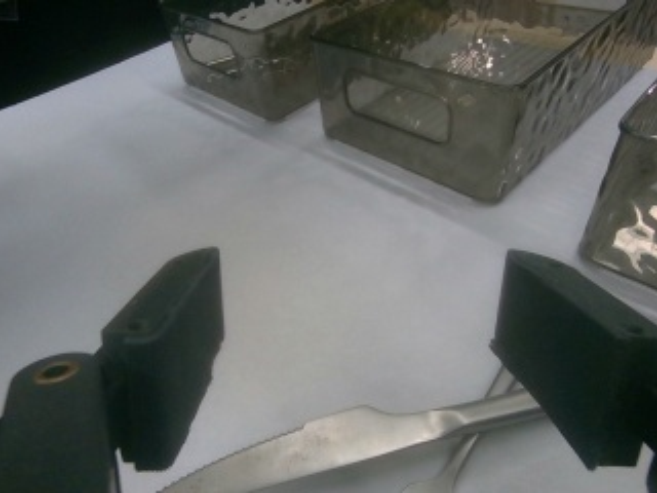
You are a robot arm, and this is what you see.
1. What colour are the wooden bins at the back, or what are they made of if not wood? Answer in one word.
Plastic
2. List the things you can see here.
Gripper fingers, knife, another utensil, clear bins
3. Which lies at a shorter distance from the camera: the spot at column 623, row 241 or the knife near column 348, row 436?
The knife near column 348, row 436.
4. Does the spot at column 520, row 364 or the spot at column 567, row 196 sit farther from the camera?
The spot at column 567, row 196.
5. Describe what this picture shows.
A gripper's two dark fingers reach over a white surface with a serrated knife lying across another metal utensil and see-through plastic bins behind them.
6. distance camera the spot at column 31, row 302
26.0 centimeters.
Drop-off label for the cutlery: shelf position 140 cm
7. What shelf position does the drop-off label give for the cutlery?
140 cm
